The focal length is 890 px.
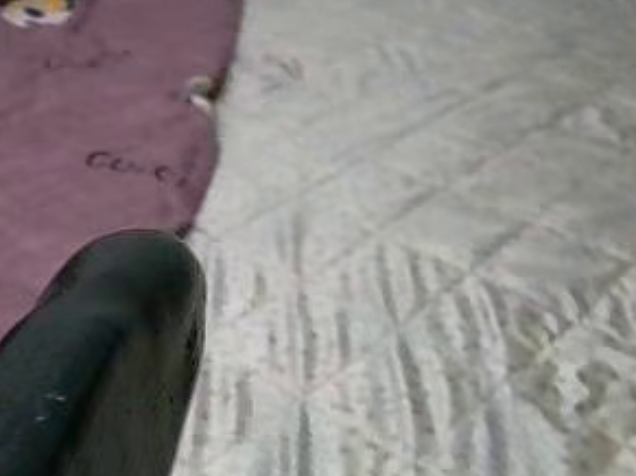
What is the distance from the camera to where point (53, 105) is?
2.978 ft

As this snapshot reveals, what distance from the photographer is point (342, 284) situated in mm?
702

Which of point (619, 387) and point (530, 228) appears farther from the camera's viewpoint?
point (530, 228)

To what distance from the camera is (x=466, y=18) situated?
1166 mm

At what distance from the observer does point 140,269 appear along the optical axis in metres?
0.092

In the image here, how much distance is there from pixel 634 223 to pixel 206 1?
0.641 meters

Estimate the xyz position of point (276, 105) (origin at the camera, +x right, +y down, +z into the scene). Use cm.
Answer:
(-4.3, -14.3, 96.2)

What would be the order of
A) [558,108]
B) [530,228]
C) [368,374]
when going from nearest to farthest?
[368,374], [530,228], [558,108]

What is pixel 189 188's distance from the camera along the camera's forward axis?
80.1 centimetres

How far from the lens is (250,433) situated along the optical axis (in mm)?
578

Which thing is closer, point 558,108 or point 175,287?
point 175,287

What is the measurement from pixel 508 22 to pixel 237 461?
0.797m

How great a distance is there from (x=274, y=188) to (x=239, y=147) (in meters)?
0.090

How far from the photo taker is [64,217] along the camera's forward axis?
745 mm

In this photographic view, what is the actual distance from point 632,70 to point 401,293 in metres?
0.517

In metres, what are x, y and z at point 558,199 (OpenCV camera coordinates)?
(0.221, -0.035, 0.795)

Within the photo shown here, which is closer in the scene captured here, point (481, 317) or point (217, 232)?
point (481, 317)

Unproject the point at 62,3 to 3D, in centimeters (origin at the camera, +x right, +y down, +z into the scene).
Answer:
(-31.4, -29.1, 112.6)

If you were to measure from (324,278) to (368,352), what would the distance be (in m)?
0.096

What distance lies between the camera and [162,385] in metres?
0.091

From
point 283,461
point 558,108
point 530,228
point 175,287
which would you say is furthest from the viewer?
point 558,108

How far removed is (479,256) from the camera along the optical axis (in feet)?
2.380
